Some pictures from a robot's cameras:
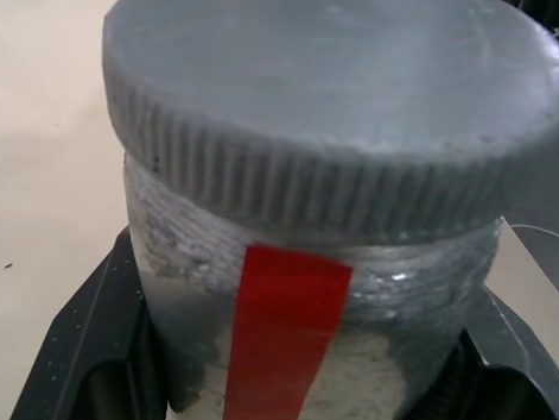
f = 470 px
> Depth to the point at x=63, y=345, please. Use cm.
approximately 5.9 cm
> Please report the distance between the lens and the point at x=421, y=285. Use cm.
approximately 5.7 cm
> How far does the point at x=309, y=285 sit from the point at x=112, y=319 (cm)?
approximately 2.7 cm
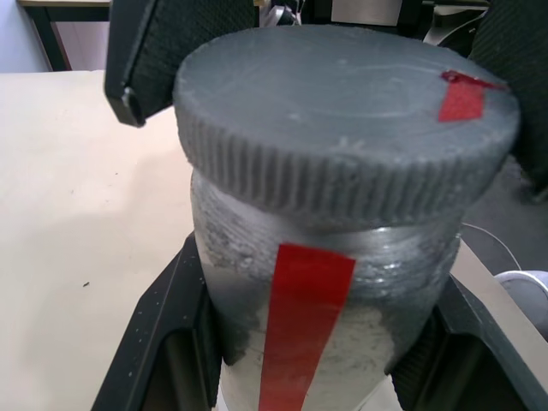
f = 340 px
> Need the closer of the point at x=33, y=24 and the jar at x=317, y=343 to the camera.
the jar at x=317, y=343
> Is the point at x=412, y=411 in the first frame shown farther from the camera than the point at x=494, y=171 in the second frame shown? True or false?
true
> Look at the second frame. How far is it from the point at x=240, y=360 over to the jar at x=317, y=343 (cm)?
approximately 1.8 cm
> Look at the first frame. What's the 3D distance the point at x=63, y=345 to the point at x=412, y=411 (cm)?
approximately 5.0 cm
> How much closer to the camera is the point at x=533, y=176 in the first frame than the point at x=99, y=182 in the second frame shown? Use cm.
25.7 cm
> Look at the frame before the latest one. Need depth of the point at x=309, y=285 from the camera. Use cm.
approximately 5.6 cm
